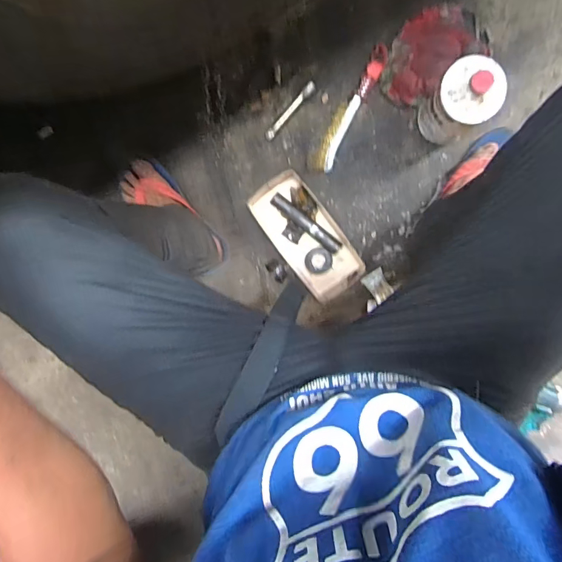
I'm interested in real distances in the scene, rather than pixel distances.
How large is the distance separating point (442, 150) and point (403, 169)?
0.241 feet

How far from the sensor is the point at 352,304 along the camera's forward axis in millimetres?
826

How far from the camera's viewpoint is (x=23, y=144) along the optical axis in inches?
32.54

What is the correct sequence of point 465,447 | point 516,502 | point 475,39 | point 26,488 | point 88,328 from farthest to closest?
point 475,39, point 88,328, point 26,488, point 465,447, point 516,502

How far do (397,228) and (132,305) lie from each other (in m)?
0.550

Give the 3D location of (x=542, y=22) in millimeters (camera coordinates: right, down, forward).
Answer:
(444, -439, 739)

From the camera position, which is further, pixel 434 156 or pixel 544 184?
pixel 434 156

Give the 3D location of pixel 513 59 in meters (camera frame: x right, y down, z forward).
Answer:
(0.402, -0.383, 0.753)

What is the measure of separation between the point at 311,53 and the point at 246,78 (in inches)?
4.93

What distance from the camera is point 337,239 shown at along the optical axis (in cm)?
80.2

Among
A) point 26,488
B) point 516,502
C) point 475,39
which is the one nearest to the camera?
point 516,502

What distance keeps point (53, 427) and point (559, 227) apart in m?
0.434

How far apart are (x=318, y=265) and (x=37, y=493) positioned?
594 mm

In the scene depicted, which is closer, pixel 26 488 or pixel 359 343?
pixel 26 488

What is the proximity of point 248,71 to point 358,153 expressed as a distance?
25.1 cm

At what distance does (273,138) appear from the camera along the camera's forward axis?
801 mm

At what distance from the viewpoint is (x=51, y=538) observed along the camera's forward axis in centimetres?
32.7

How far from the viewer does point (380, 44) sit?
75.6 centimetres

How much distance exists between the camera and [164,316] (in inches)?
16.64

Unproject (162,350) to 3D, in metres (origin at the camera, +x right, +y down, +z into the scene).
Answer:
(-0.114, 0.067, 0.419)

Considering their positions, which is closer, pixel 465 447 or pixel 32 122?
pixel 465 447

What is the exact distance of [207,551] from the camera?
12.07 inches

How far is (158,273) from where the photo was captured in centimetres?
42.7
